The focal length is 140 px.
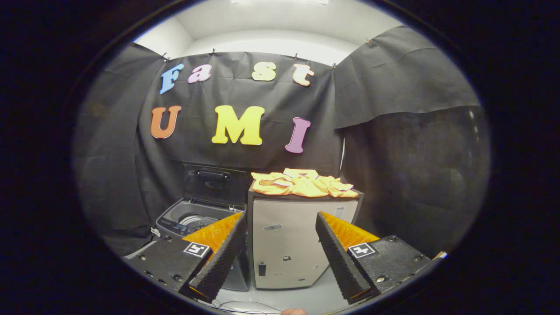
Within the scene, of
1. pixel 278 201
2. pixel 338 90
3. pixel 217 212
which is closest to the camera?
pixel 278 201

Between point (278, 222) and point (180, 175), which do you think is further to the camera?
point (180, 175)

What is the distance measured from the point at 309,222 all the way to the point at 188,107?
3.751 ft

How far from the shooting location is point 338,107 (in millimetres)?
987

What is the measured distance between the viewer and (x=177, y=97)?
0.79 m

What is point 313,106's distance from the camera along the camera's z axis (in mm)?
991

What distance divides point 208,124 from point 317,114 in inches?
32.31

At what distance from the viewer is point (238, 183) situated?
0.66 metres

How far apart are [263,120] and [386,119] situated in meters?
0.80

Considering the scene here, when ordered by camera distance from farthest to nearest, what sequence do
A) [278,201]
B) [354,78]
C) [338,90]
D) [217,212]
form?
[338,90] > [354,78] > [217,212] > [278,201]

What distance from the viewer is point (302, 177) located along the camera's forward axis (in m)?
0.57

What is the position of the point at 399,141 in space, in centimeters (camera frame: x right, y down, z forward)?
(59.2, -10.1, 53.6)

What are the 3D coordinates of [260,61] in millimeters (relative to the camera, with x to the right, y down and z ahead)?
(-197, -921, 876)

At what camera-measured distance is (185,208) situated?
22.41 inches

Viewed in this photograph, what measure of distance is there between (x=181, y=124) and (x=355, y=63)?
1.41 m

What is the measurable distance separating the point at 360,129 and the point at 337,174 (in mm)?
421

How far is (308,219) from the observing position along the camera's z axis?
0.39 m

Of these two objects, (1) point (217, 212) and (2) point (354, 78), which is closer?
(1) point (217, 212)

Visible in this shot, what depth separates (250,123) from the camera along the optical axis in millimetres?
931

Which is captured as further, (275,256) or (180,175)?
(180,175)

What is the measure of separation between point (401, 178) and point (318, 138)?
0.67m

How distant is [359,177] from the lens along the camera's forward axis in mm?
833

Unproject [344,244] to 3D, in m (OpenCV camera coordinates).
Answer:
(0.045, 0.073, 0.078)
